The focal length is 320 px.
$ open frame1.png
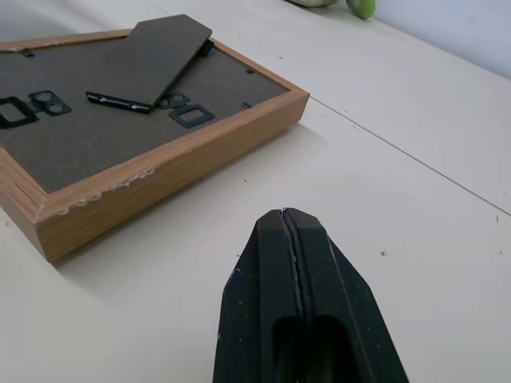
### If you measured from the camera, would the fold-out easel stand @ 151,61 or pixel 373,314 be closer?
It's pixel 373,314.

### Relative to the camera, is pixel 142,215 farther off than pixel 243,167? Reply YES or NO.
NO.

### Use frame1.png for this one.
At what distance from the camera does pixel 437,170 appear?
Its depth is about 23.3 cm.

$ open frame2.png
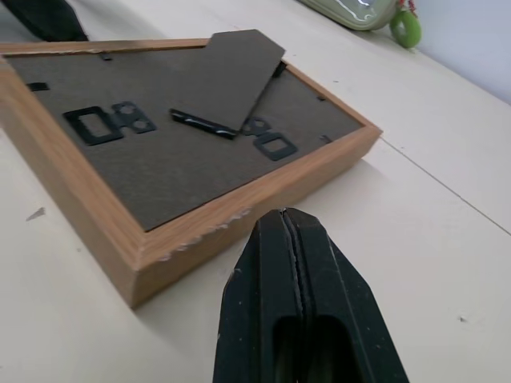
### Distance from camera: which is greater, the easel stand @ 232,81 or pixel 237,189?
The easel stand @ 232,81 is deeper.

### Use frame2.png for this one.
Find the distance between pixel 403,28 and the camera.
That's 49.6 cm.

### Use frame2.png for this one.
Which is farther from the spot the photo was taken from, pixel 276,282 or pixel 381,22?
Pixel 381,22 is the more distant one.

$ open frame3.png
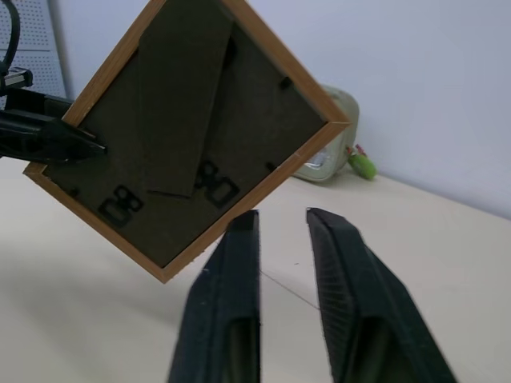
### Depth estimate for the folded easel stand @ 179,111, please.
18.7 cm or so.

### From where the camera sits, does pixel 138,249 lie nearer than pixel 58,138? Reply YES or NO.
NO.

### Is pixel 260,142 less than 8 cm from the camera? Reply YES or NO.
NO.

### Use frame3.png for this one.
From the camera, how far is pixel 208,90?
Pixel 208,90 sits about 18.1 cm away.

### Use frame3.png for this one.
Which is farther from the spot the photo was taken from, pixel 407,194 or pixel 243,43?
Looks like pixel 407,194.

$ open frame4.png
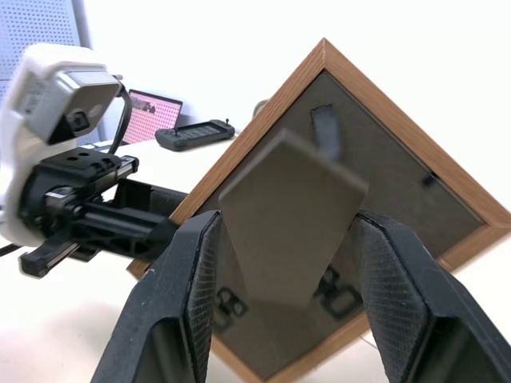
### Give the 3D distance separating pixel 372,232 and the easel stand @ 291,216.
It's about 2.6 cm.

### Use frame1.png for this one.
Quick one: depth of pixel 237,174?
Around 17.7 cm.

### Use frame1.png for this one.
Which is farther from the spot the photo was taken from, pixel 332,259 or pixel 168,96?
Looks like pixel 168,96.

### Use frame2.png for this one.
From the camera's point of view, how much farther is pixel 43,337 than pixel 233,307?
That's about 2.7 cm.

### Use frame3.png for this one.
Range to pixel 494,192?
I'd say 53.5 cm.

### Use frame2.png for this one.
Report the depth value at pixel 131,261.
Depth: 8.8 cm.

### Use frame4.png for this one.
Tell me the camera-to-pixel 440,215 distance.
14.0 cm, roughly.

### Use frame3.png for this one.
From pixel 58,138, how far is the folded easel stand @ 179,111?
roughly 7.9 cm

